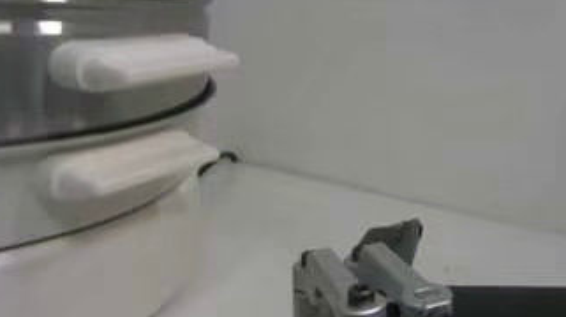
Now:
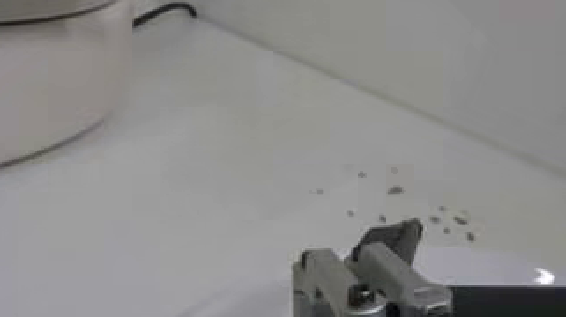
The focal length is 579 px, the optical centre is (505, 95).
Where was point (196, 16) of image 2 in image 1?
[237, 161]
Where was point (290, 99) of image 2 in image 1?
[337, 223]
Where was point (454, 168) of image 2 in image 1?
[497, 259]
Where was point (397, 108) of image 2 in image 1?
[434, 211]
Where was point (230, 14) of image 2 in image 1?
[267, 153]
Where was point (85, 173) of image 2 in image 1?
out of view
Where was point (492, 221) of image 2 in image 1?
hidden
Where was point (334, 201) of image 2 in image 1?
hidden
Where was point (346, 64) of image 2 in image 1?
[380, 179]
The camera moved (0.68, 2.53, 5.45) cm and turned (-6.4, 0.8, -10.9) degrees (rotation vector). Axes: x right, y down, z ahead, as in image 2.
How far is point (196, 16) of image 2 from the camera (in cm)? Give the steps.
Match in image 1: (237, 161)
Lens distortion: small
Corrected for the turn = (237, 161) rotated by (6.4, -0.8, 10.9) degrees = (226, 44)
Shift in x = 226 - 196 = 30 px
Pixels from centre = 226 - 505 = -279 px
Depth = (focal length * move right - pixels from centre * move ahead) / shift = (579 * 0.68 - (-279) * 5.45) / 30 = (393.72 - (-1520.55)) / 30 = 1914.27 / 30 = 63.8 cm
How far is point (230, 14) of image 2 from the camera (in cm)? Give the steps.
Match in image 1: (267, 153)
Lens distortion: small
Corrected for the turn = (267, 153) rotated by (6.4, -0.8, 10.9) degrees = (257, 42)
Shift in y = 42 - 14 = 28 px
Pixels from centre = 42 - 95 = -53 px
Depth = (focal length * move down - pixels from centre * move ahead) / shift = (579 * 2.53 - (-53) * 5.45) / 28 = (1464.87 - (-288.85)) / 28 = 1753.72 / 28 = 62.6 cm
